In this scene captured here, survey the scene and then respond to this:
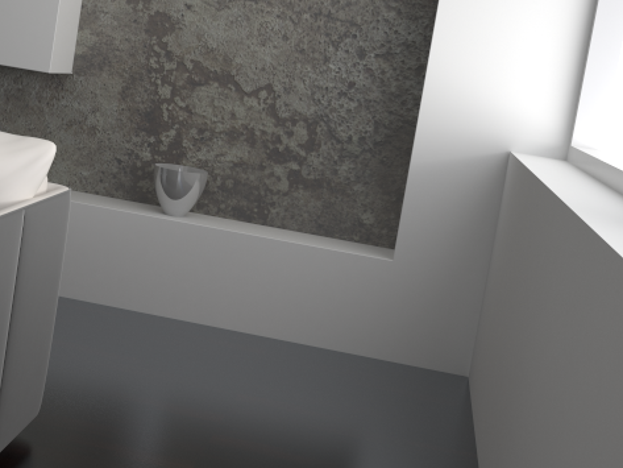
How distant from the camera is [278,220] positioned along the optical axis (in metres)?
4.76

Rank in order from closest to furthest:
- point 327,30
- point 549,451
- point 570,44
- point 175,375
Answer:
1. point 549,451
2. point 175,375
3. point 570,44
4. point 327,30

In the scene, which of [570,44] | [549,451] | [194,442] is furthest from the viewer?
[570,44]

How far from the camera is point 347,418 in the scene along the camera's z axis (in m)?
3.69

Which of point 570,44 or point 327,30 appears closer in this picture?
point 570,44

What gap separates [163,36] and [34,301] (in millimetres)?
2158

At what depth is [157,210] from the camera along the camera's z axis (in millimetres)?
4687

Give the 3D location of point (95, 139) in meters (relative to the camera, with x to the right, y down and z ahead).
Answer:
(-0.90, -0.40, 4.79)

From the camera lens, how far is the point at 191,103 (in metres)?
4.73

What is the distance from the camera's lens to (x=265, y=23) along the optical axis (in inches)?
183

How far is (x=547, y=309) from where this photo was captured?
253cm

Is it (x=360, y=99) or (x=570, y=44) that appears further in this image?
(x=360, y=99)

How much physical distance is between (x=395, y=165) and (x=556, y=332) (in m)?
2.40

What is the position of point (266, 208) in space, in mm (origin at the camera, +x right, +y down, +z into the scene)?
(-185, -104, 4757)

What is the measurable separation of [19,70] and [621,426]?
12.2 ft

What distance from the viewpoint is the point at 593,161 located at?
12.0 feet

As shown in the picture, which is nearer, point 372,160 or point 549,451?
point 549,451

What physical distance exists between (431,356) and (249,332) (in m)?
0.70

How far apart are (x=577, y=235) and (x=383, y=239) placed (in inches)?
96.8

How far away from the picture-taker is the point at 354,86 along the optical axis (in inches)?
183

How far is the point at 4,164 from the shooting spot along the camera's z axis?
8.83ft

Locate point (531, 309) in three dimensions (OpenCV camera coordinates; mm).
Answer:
(524, 178, 2819)

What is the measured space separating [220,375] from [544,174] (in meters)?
1.29
